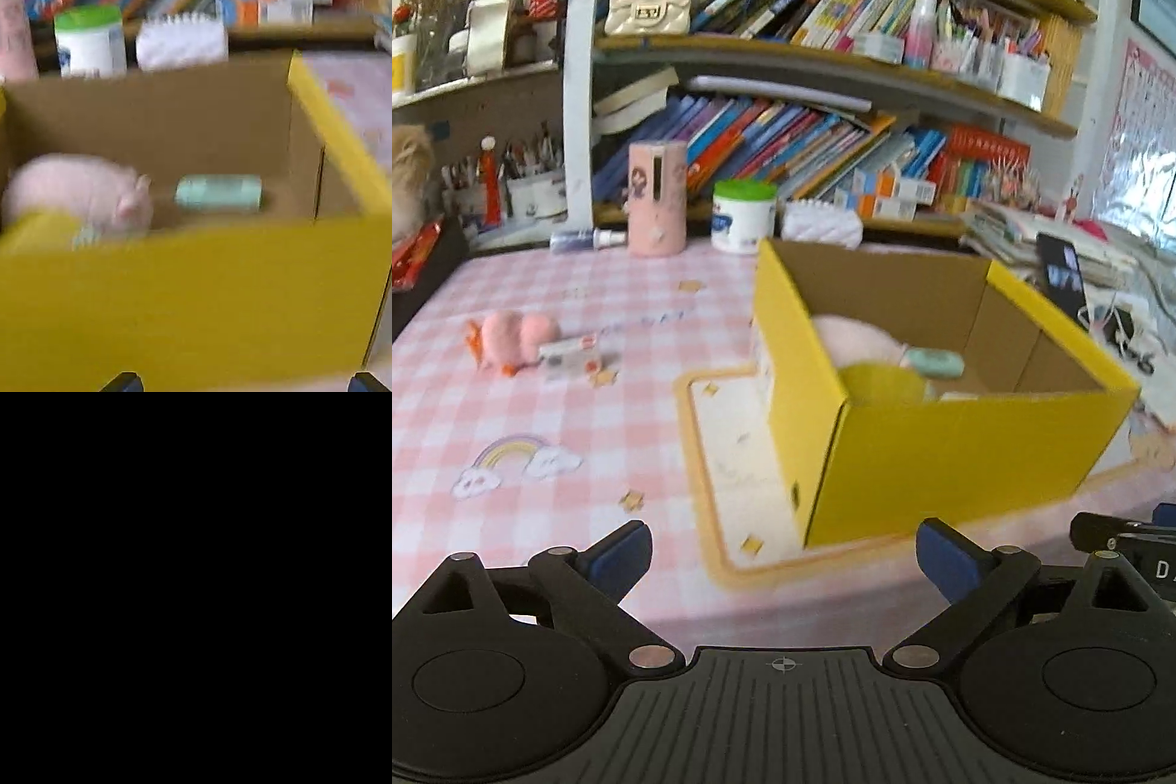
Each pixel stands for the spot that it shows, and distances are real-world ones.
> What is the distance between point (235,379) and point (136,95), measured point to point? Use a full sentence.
Point (235,379) and point (136,95) sit about 0.225 metres from each other.
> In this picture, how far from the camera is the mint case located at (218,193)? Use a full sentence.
The mint case located at (218,193) has a depth from the camera of 0.387 metres.
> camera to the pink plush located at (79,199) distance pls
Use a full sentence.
Seen from the camera, the pink plush located at (79,199) lies at a depth of 0.314 metres.
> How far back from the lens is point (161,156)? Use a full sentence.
Point (161,156) appears at a camera distance of 0.405 metres.
